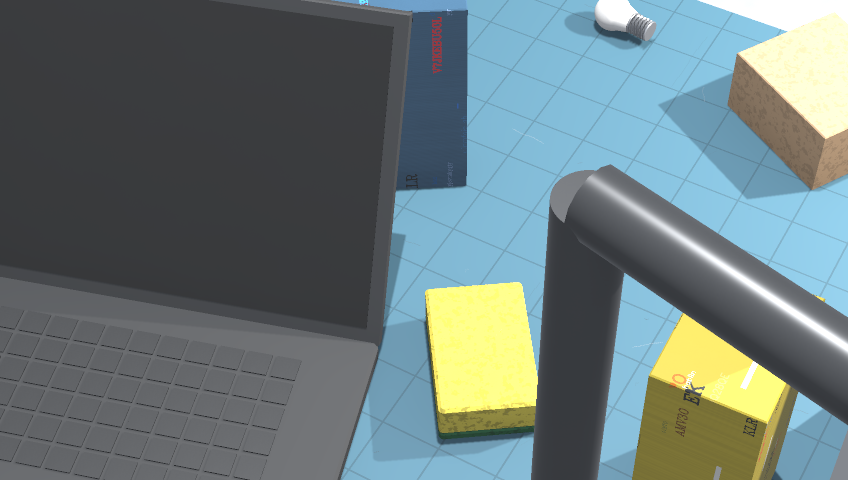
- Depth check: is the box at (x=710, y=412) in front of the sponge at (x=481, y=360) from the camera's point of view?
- Yes
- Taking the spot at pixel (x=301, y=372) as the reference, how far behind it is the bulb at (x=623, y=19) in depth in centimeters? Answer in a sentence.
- The depth gap between the spot at pixel (x=301, y=372) and the farther bulb at (x=623, y=19) is 20.1 cm.
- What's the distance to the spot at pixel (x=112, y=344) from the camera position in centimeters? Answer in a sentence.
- The z-distance from the camera to the spot at pixel (x=112, y=344) is 99.0 cm.
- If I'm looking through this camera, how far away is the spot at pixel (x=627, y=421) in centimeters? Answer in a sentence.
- The picture puts the spot at pixel (x=627, y=421) at a depth of 96.1 cm.
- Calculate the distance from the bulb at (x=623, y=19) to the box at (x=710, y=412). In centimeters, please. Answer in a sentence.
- A straight line from the bulb at (x=623, y=19) to the box at (x=710, y=412) would be 47.6 cm long.
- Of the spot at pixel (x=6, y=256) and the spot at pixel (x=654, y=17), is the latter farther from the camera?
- Yes
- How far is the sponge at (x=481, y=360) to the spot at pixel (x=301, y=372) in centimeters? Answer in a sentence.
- Between the sponge at (x=481, y=360) and the spot at pixel (x=301, y=372), the distance is 11.6 cm.
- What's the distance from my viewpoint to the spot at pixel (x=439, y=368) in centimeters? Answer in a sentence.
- The z-distance from the camera to the spot at pixel (x=439, y=368) is 95.1 cm.
